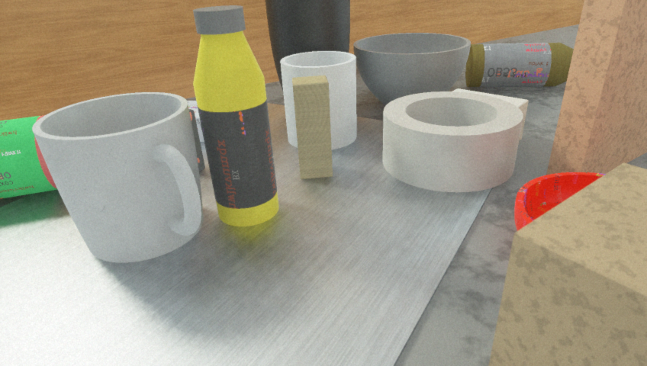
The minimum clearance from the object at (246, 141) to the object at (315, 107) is 0.036 m.
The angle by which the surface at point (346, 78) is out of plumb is 0°.
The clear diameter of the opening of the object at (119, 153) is 0.082 m.
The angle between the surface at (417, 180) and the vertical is 0°.
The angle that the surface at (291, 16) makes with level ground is 89°.
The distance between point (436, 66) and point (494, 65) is 0.138 m.
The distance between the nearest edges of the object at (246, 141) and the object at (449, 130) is 0.102 m.
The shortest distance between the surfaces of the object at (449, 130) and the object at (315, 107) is 0.047 m.
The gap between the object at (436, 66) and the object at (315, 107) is 0.141 m.
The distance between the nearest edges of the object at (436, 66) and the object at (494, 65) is 0.030 m.
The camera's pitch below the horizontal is 28°.
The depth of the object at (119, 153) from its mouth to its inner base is 0.082 m.
